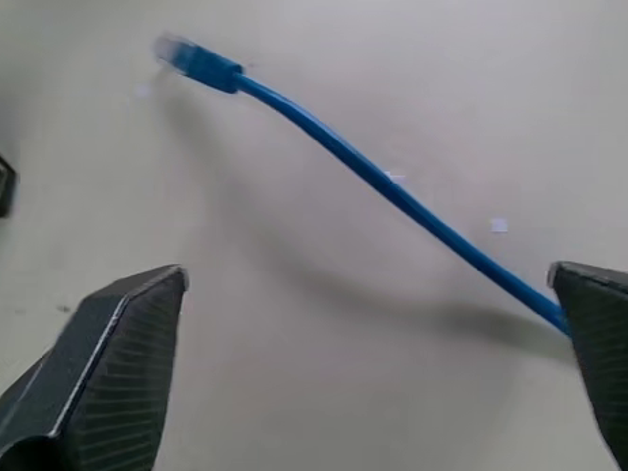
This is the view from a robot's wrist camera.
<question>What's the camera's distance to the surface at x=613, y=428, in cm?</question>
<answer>8.2 cm.</answer>
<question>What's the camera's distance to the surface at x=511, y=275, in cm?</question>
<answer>14.5 cm.</answer>
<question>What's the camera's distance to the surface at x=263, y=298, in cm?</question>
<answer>15.0 cm.</answer>
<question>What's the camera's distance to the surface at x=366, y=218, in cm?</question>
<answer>16.1 cm.</answer>
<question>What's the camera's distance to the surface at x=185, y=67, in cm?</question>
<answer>18.7 cm.</answer>
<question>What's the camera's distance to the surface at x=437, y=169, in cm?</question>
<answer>16.7 cm.</answer>
